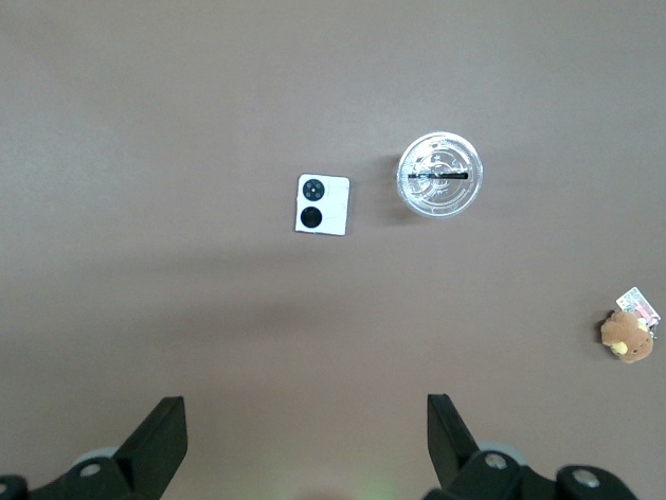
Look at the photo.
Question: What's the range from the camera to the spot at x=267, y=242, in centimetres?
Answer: It's about 63 centimetres away.

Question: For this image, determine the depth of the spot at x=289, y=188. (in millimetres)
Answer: Depth: 612 millimetres.

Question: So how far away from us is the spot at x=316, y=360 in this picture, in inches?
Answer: The spot at x=316, y=360 sits about 26 inches away.

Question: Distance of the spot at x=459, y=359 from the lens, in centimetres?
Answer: That's 65 centimetres.

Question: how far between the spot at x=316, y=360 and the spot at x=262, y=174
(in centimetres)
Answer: They're about 30 centimetres apart.

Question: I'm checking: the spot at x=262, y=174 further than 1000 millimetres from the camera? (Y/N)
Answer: N

